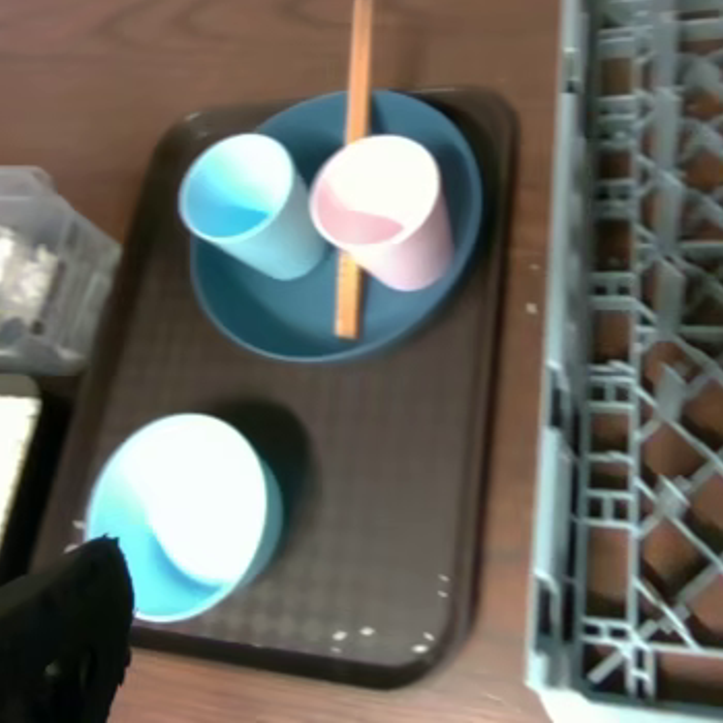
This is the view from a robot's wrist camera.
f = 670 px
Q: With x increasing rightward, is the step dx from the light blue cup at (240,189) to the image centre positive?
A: Yes.
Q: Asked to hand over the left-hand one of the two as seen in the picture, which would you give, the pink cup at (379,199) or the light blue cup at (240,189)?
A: The light blue cup.
